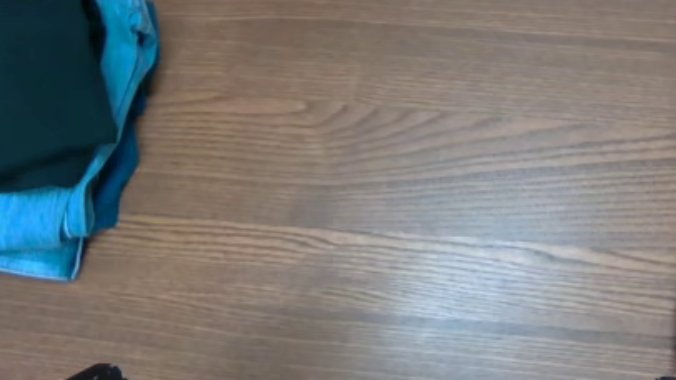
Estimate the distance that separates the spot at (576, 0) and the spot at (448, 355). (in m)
Approximately 0.373 m.
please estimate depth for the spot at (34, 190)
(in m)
Approximately 0.446 m.
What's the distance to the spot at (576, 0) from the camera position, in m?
Approximately 0.532 m.
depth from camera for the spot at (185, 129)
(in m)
Approximately 0.530 m.
